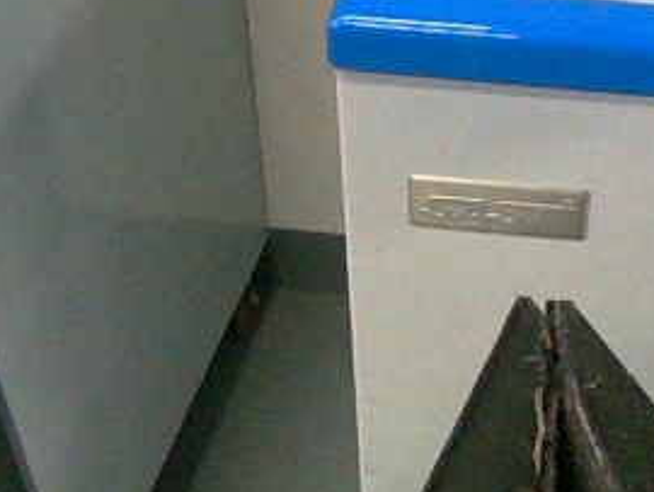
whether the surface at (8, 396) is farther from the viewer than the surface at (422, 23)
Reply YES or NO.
YES
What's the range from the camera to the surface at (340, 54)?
349 millimeters
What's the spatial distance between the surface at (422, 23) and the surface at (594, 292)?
135 millimeters
